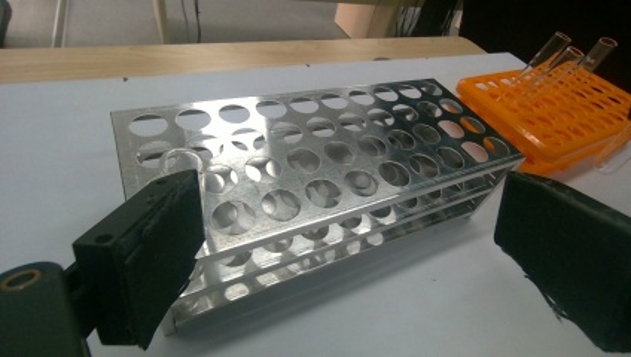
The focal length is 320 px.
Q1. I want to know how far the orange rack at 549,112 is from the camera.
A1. Roughly 33.2 centimetres

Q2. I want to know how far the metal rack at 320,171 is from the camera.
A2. Roughly 17.4 centimetres

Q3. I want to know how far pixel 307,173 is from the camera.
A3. Roughly 17.1 centimetres

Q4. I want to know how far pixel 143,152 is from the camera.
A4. Roughly 15.9 centimetres

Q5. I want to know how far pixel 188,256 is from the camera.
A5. Roughly 8.4 centimetres

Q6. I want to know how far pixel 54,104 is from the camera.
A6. Roughly 27.1 centimetres

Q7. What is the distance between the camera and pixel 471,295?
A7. Roughly 22.6 centimetres

